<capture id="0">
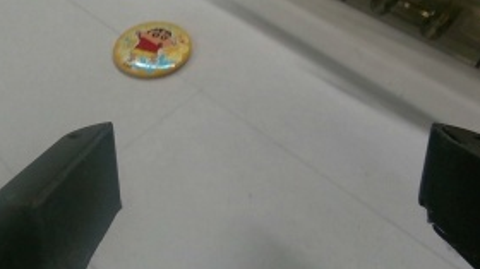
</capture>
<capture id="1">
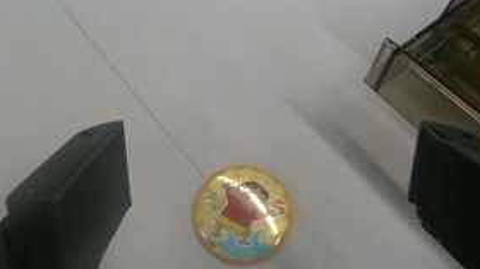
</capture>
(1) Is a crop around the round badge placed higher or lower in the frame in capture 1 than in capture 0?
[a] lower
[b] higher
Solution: a
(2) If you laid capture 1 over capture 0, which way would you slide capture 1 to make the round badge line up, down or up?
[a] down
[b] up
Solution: b
